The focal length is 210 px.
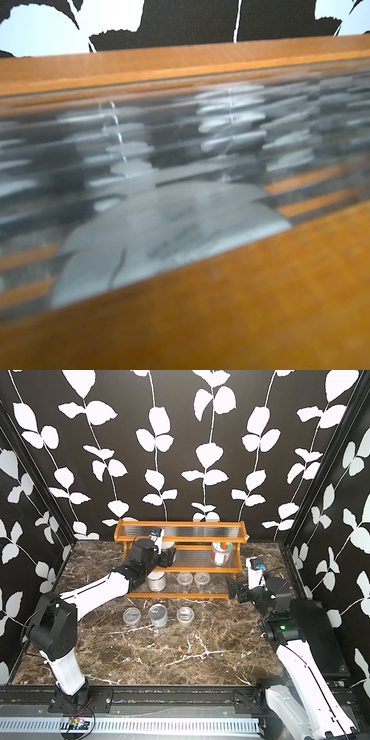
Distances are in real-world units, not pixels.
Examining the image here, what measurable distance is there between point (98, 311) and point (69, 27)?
11.22 inches

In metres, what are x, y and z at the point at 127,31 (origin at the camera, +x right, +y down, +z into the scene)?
(-0.070, -0.178, 0.255)

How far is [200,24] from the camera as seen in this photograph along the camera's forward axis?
271mm

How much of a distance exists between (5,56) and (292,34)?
1.281ft

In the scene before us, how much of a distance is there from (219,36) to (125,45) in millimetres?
130

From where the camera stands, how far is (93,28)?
0.244m

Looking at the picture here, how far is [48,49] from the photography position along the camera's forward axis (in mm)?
245

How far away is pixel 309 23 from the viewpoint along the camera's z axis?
309 millimetres

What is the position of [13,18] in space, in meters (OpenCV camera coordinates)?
(-0.179, -0.163, 0.220)

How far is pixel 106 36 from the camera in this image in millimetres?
252

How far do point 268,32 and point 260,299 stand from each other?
35.8cm

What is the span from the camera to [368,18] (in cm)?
33.0

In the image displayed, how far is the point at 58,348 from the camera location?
0.063m

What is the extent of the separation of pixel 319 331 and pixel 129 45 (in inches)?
12.31

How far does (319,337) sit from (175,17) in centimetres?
31.5

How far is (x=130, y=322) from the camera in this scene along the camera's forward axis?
67 mm

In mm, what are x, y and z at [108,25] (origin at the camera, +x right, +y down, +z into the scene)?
(-90, -177, 246)

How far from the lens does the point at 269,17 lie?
287 mm
